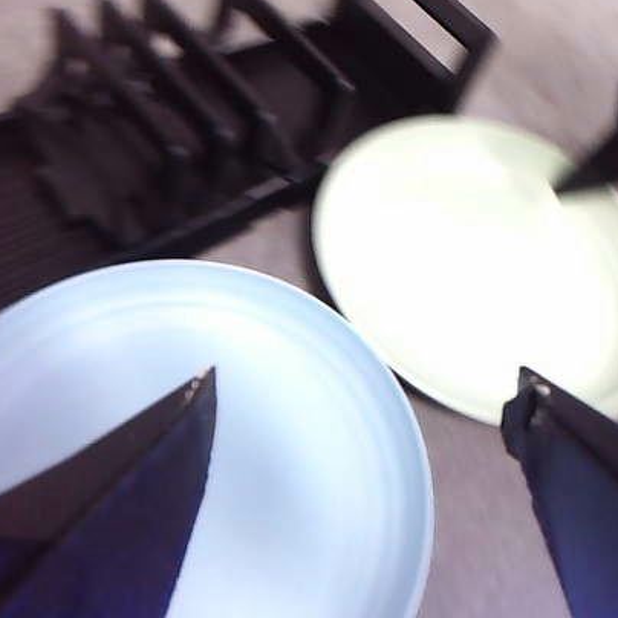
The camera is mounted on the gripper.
Question: In the photo, does the green plate at pixel 478,268 lie right or left of the rack at pixel 173,113?
Answer: Right.

Question: Express, in the camera's frame, the shift needed to bring the green plate at pixel 478,268 to the location of the blue plate at pixel 97,374: left/right, up/down, forward/back. Answer in cm.
Answer: Left: 18.2 cm, down: 4.4 cm and back: 9.1 cm.

Question: To land on the green plate at pixel 478,268, should the rack at pixel 173,113 move up or down on screen?
Answer: Down.

Question: Looking at this image, if the gripper moves 30 cm forward, will the fingertips stop short of the rack at pixel 173,113?
Answer: No.

